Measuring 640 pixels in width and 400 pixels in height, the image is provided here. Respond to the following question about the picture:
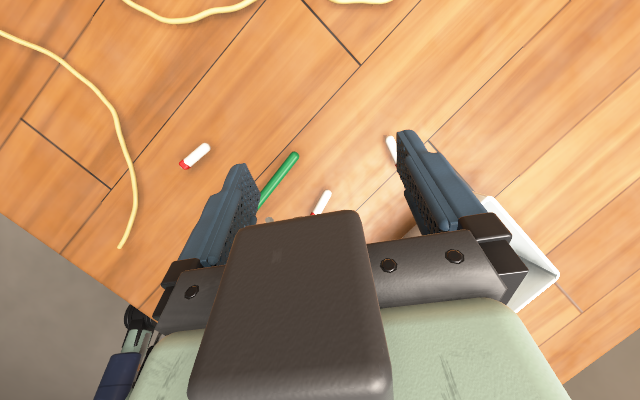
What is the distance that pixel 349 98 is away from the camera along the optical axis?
281 millimetres

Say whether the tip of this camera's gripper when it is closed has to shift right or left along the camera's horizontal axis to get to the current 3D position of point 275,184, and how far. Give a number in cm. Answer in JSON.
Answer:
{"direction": "left", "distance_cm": 5.6}

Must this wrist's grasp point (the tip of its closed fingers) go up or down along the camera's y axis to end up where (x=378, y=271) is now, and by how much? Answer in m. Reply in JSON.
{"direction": "down", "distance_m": 0.042}

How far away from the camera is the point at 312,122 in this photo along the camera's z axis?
0.937ft

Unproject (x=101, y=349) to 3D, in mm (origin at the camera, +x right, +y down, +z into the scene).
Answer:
(-1100, 753, 1200)

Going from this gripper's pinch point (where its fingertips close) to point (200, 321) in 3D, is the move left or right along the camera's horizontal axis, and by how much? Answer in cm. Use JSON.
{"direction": "left", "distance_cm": 3.5}

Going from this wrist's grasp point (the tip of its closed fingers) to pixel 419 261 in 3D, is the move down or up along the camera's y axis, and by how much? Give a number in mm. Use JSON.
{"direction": "down", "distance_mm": 39}

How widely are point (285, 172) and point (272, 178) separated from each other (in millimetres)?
18

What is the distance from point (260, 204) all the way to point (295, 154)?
7.5 centimetres

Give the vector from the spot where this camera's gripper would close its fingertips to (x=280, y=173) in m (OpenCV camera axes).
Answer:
(-0.049, -0.009, 0.130)

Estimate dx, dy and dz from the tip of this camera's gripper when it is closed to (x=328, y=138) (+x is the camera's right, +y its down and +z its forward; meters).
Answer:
(0.009, -0.052, 0.134)

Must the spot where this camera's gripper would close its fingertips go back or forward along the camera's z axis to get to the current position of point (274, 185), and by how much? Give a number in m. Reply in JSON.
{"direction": "forward", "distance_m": 0.133}

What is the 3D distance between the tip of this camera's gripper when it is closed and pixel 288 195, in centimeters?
15.4

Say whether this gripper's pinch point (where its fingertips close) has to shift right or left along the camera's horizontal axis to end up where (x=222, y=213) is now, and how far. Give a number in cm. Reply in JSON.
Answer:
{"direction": "left", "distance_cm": 5.0}

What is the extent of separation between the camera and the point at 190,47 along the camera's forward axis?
0.867 ft

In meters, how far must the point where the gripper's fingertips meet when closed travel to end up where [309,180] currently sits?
0.144

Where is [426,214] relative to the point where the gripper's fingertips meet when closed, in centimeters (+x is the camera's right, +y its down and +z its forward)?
(4.8, 2.9, -4.6)

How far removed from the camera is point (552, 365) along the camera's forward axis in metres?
0.376

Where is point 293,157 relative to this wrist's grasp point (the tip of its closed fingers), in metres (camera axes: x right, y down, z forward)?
(-0.033, -0.028, 0.126)
